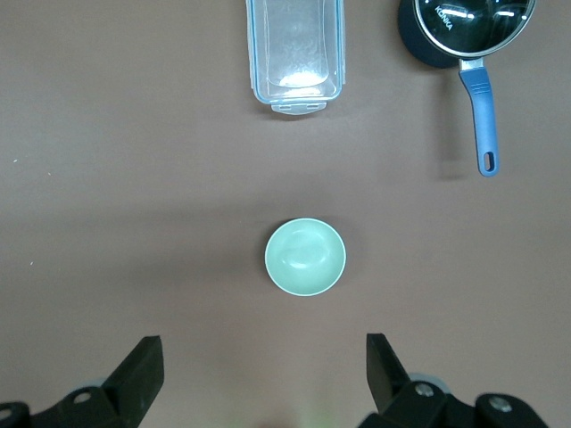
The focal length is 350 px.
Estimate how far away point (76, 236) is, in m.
0.611
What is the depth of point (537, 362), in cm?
66.8
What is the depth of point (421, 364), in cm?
66.4
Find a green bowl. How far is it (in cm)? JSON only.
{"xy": [306, 256], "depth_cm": 61.9}
